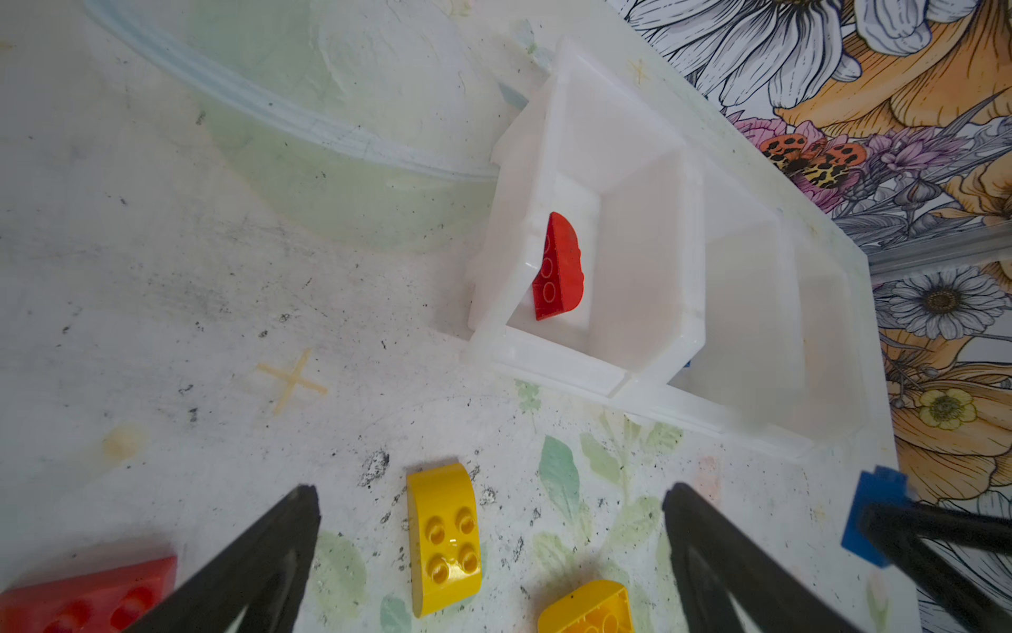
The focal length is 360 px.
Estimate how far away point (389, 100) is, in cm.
23.3
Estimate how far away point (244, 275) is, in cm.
17.6
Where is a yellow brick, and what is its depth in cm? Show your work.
Position in the image: (440, 491)
Opposite edges: (410, 541), (478, 538)
Size in pixels = √((478 - 410)² + (541 - 538)²) = 68 px
True size ≈ 3.4 cm
Depth = focal length × true size / size in pixels = 360 × 3.4 / 68 = 18.0 cm
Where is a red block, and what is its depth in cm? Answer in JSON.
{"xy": [556, 284], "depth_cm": 23.6}
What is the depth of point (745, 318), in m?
0.296
